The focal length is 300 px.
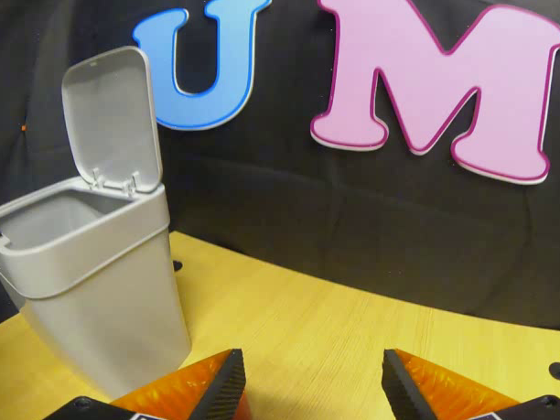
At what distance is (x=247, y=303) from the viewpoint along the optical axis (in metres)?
0.535

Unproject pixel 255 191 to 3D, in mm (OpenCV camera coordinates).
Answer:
(-45, -39, 539)

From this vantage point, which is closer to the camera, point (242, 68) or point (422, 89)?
point (422, 89)

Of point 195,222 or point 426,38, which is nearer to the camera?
point 426,38

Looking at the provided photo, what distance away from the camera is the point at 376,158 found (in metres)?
0.445

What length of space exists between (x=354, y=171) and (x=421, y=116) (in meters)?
0.154

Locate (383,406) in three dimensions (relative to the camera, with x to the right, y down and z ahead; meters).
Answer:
(0.142, 0.315, 0.303)

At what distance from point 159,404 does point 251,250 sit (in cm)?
55.7

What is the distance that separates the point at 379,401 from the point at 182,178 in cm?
58.0

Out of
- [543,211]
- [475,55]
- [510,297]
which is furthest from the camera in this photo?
[510,297]

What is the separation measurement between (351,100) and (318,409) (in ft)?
1.684

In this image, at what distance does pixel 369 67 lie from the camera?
36.6 cm

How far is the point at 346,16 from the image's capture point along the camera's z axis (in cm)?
33.4

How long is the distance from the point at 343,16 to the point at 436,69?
163 millimetres

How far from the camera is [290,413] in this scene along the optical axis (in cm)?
30.4

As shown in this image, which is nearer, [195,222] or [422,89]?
[422,89]

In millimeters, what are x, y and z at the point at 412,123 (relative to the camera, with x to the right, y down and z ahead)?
(194, -153, 387)

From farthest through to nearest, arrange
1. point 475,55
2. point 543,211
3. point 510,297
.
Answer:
point 510,297
point 543,211
point 475,55

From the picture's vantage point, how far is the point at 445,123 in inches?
14.50

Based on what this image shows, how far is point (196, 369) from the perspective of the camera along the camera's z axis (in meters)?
0.118

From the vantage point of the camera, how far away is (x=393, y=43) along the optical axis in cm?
33.4

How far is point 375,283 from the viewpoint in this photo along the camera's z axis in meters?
0.570

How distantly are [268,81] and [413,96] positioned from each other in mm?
223
